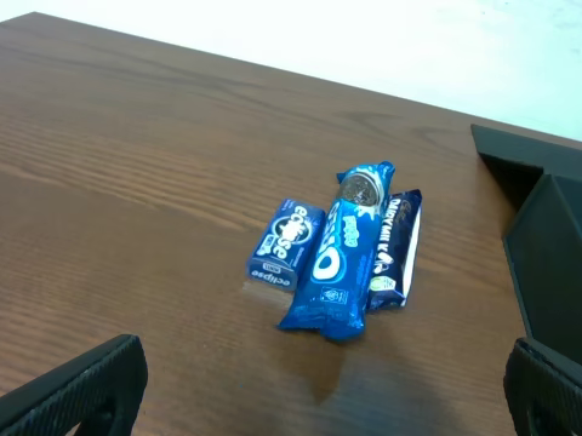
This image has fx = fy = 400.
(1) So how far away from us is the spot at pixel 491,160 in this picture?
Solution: about 475 mm
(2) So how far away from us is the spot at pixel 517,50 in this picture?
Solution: about 513 mm
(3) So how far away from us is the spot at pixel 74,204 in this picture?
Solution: about 337 mm
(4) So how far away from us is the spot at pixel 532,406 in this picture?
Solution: about 80 mm
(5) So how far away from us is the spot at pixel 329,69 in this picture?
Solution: about 590 mm
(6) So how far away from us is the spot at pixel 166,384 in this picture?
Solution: about 235 mm
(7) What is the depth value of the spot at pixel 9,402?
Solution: about 66 mm
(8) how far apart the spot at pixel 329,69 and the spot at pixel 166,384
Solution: about 496 mm
